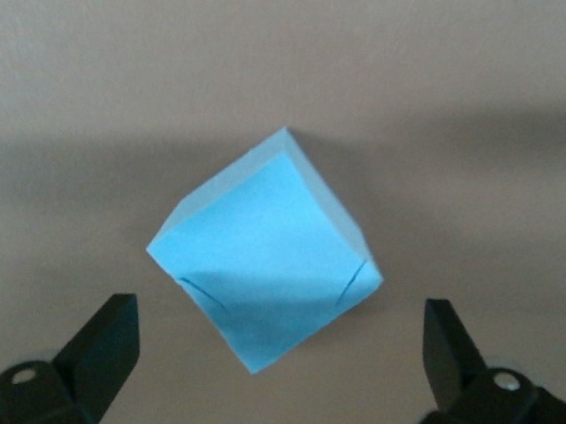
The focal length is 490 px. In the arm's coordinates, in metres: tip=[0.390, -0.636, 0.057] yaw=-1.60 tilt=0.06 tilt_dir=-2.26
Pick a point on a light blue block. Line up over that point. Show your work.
Light blue block: at (262, 245)
Spot straight below the gripper: (282, 318)
Gap right in the picture ≈ -0.006 m
Gap up in the picture ≈ 0.028 m
Picture right, in the arm's axes = (cos(yaw), sin(yaw)) = (cos(-1.60), sin(-1.60)) = (-0.029, -1.000)
Picture up, in the arm's axes = (-sin(yaw), cos(yaw)) = (1.000, -0.029)
Move = gap right × picture right + gap up × picture up = -0.006 × (-0.029, -1.000) + 0.028 × (1.000, -0.029) = (0.028, 0.005) m
Target = tip + move = (0.390, -0.636) + (0.028, 0.005) = (0.418, -0.631) m
Length of the move = √(0.028² + 0.005²) = 0.028 m
Lined up already (within 0.02 m)? 0.028 ≥ 0.02, so no
